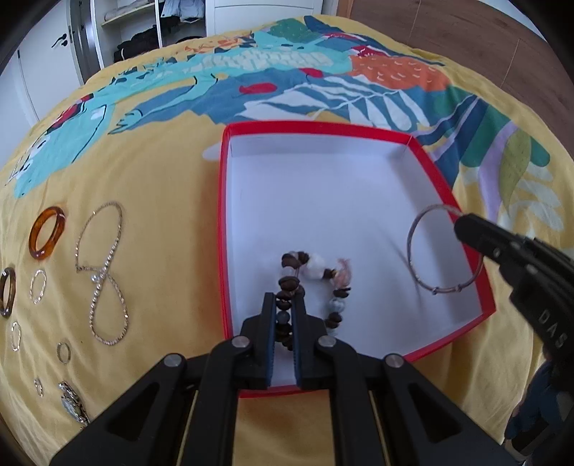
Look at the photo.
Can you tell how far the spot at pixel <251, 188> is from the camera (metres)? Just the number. 0.192
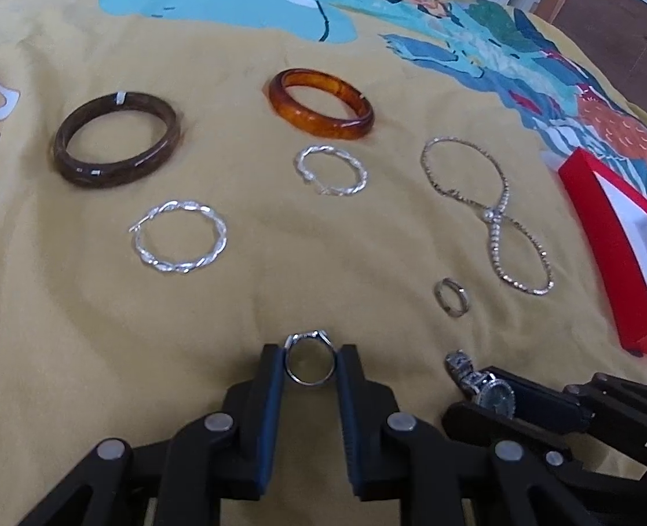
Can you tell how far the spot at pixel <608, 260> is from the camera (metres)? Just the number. 0.228
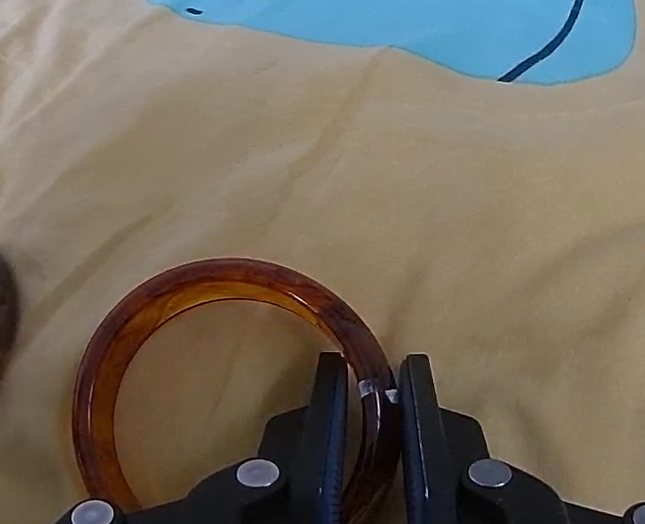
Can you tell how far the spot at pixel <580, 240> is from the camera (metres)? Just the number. 0.144
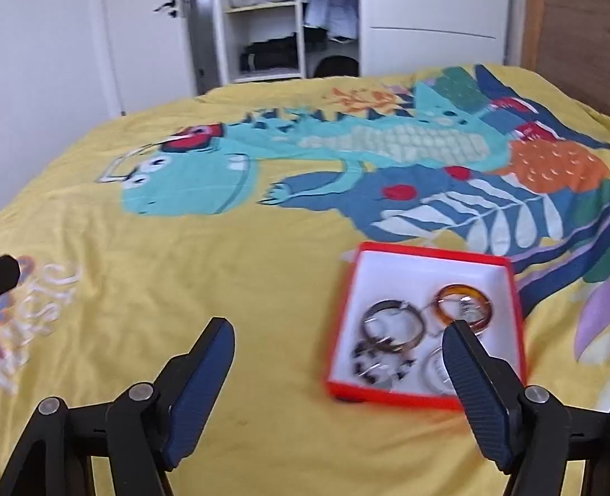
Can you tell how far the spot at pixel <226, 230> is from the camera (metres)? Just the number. 0.562
